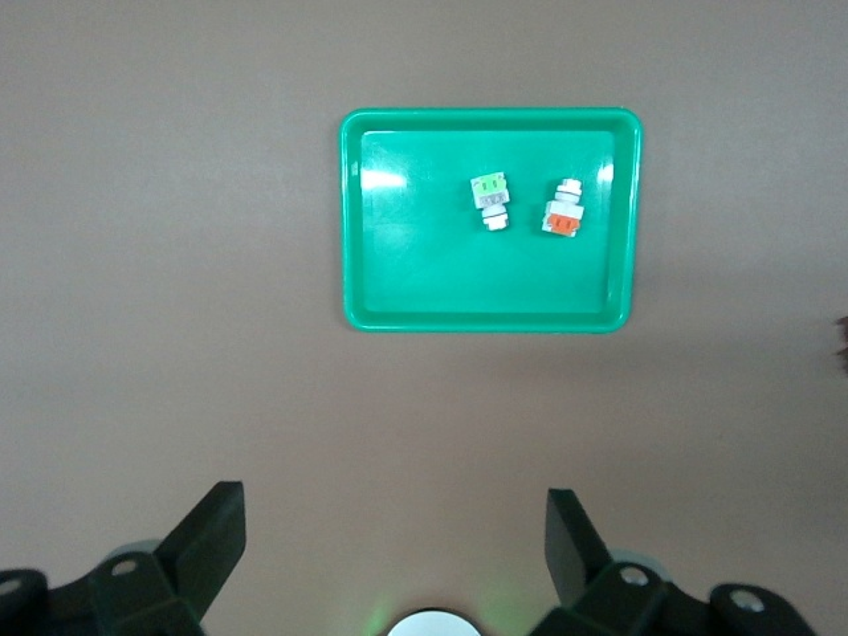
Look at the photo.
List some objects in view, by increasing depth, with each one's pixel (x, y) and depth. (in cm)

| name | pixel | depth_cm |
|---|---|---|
| small white plastic connector | [489, 191] | 57.4 |
| small white plastic connector | [563, 215] | 57.6 |
| green plastic tray | [419, 256] | 62.0 |

